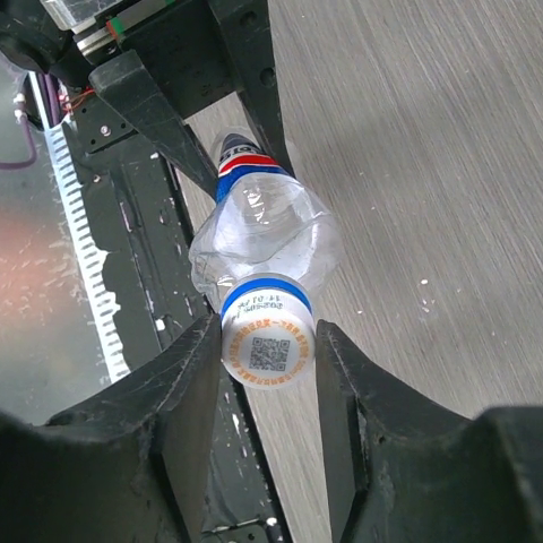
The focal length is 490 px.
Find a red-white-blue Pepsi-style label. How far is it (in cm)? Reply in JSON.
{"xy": [244, 161], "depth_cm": 23.4}
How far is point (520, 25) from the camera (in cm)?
42.3
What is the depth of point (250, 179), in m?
0.215
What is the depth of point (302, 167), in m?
0.470
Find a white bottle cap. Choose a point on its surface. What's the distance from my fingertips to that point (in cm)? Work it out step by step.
Where the fingertips would meet: pixel (266, 328), depth ~ 14.9 cm
White bottle cap: pixel (265, 316), depth ~ 14.1 cm
Ahead = object depth - fingertip depth = 14.1 - 14.9 = -0.8 cm
Right of the fingertips ~ 0.0 cm
Down from the fingertips ~ -0.4 cm
Straight-line distance = sqrt(ahead**2 + right**2 + down**2) = sqrt((-0.8)**2 + 0.0**2 + (-0.4)**2) = 0.9 cm
